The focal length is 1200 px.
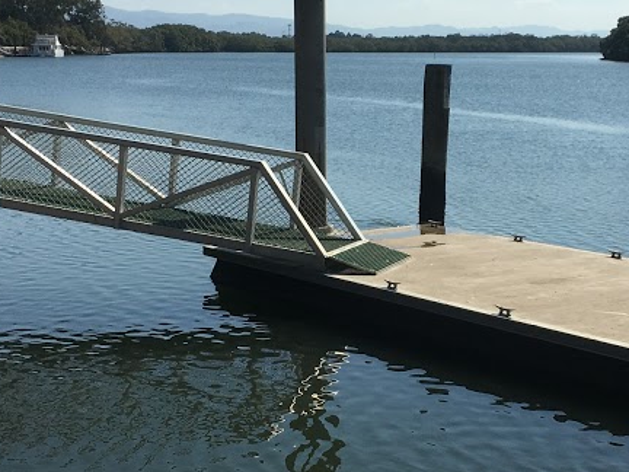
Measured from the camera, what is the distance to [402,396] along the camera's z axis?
35.6ft

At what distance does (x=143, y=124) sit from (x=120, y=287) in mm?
33872

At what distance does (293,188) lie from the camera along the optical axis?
14110 millimetres

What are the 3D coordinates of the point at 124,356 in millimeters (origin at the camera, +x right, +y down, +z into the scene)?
(-1920, 1228, 12528)

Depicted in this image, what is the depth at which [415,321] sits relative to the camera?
12.3 metres

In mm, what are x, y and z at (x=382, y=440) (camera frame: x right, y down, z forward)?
(554, 1669, 9777)

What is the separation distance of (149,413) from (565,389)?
370 centimetres

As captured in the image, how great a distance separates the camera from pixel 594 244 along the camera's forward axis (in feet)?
65.8

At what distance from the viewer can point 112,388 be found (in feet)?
37.4

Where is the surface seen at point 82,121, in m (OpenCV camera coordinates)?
(-2.70, -1.34, 14.53)

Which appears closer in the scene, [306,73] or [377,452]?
[377,452]

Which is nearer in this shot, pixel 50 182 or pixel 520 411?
pixel 520 411

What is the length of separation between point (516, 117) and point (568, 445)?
49.7m

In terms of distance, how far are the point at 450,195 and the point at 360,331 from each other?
1538 cm

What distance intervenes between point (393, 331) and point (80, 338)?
3.35 m

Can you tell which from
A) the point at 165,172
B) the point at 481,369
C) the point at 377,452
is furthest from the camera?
the point at 165,172

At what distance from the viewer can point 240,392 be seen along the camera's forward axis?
11.3 meters

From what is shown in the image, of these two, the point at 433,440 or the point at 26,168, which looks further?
the point at 26,168

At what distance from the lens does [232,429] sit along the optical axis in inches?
404

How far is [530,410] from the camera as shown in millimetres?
10304

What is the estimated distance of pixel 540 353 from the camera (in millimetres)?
10902

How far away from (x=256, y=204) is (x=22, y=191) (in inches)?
105

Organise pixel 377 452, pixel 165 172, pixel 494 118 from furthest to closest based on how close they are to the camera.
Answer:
pixel 494 118 → pixel 165 172 → pixel 377 452
